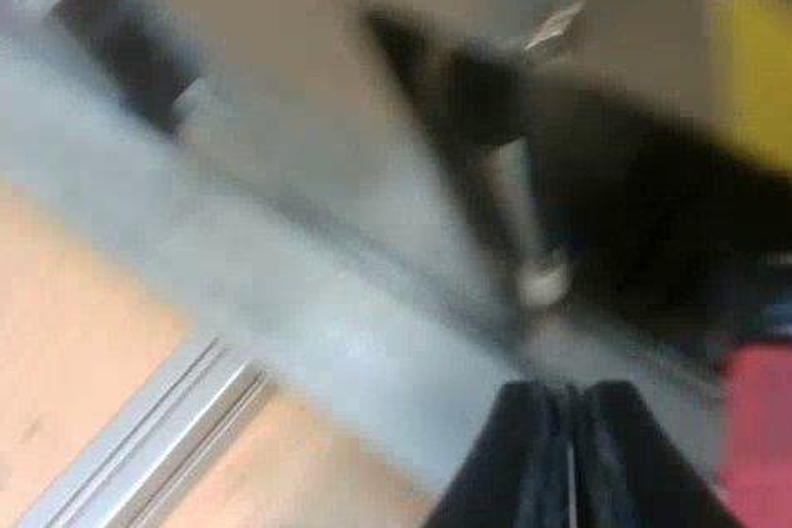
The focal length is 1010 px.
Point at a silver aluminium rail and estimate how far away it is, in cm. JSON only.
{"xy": [127, 490], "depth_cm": 36.9}
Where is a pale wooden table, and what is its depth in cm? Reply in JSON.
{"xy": [86, 348], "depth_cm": 43.1}
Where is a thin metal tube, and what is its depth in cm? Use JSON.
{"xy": [523, 214], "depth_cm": 29.1}
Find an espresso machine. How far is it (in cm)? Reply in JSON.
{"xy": [319, 47], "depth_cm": 25.9}
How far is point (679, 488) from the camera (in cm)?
8.9
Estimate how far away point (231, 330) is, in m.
0.37
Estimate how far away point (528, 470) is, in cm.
9.3
